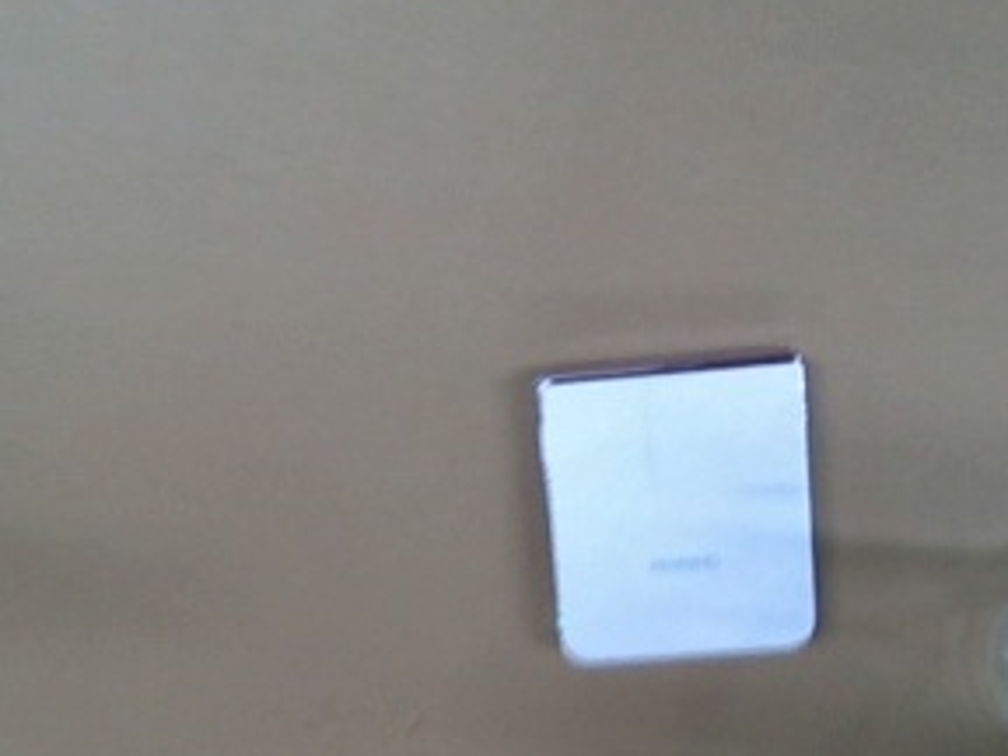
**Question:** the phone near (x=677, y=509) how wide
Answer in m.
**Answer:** About 0.077 metres across.

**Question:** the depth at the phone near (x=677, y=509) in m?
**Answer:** I'd say 0.393 metres.

